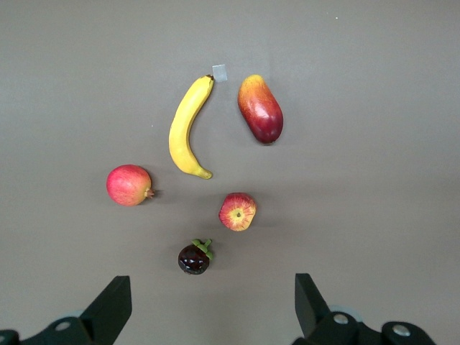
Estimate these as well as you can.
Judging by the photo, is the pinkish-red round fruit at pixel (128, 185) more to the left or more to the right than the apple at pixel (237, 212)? left
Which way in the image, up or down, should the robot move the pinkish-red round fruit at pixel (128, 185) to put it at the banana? up
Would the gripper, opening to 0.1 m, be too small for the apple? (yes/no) no
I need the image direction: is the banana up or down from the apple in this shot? up
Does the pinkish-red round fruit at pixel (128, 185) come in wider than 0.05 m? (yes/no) yes
